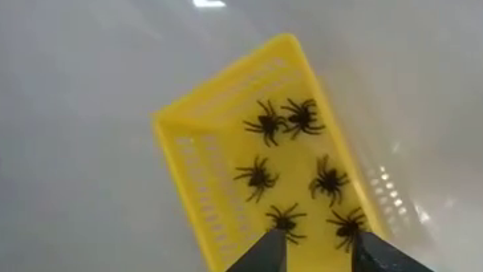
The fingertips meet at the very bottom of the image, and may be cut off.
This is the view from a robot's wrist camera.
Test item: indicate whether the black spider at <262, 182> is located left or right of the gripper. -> Left.
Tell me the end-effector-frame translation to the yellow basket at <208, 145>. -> 67 mm to the left, 29 mm down and 205 mm forward.
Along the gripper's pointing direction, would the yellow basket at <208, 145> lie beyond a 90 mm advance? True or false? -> True.
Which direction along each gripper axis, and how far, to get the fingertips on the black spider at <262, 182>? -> 29 mm to the left, 54 mm down and 197 mm forward.
